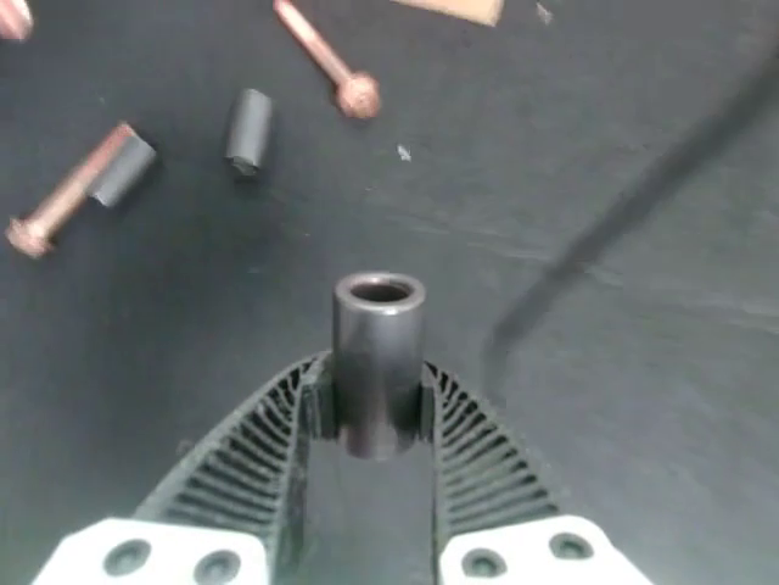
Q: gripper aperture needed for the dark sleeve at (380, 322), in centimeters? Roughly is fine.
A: The dark sleeve at (380, 322): about 2 cm.
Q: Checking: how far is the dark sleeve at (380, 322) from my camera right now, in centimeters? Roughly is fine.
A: It's 11 cm away.
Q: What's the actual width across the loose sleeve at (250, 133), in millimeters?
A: About 18 mm, judging by the image.
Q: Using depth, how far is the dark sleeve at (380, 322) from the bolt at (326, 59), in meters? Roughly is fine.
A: Looks like 0.20 m.
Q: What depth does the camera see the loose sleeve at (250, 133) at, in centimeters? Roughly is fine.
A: That's 26 cm.
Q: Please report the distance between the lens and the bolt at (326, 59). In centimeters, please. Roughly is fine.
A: That's 27 cm.
